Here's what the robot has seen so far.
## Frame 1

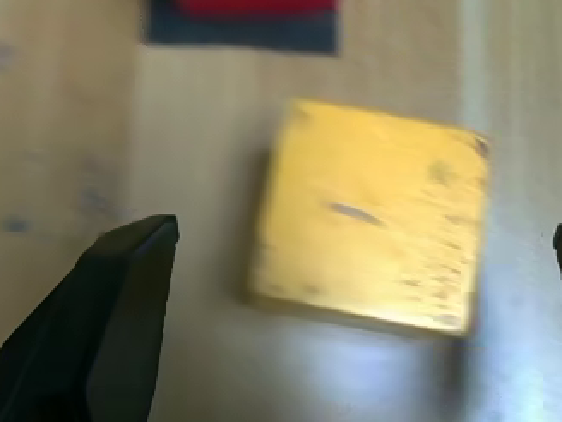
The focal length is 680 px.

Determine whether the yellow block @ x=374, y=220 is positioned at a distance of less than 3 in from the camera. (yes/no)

no

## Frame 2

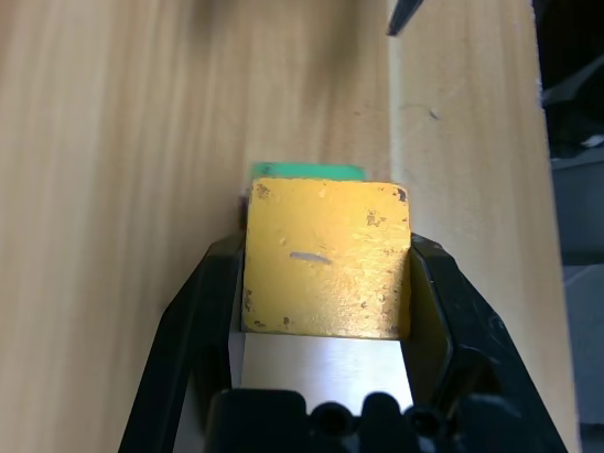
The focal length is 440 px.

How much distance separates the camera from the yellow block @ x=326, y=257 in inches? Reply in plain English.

From the viewpoint of this photo, the yellow block @ x=326, y=257 is 4.2 in away.

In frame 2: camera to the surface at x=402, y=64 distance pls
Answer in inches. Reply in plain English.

The depth of the surface at x=402, y=64 is 10.0 in.

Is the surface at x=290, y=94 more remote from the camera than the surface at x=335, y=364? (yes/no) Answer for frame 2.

yes

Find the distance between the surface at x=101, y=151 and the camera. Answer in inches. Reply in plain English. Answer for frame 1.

Measured from the camera, the surface at x=101, y=151 is 6.1 in away.

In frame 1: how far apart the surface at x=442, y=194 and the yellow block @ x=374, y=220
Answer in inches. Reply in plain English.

The yellow block @ x=374, y=220 lies at a distance from the surface at x=442, y=194 of about 0.5 in.

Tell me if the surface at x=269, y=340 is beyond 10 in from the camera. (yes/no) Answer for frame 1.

no

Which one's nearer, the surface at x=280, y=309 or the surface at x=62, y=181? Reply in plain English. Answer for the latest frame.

Out of the surface at x=280, y=309 and the surface at x=62, y=181, closest to the camera is the surface at x=280, y=309.

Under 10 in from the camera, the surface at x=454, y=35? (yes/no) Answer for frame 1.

yes

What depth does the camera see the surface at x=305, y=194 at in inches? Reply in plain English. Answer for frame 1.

The camera's distance to the surface at x=305, y=194 comes out to 4.6 in.

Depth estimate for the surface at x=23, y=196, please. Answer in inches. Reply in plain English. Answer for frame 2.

In camera coordinates, the surface at x=23, y=196 has a depth of 8.7 in.

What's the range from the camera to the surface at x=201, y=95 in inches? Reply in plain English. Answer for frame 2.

The surface at x=201, y=95 sits 9.5 in from the camera.

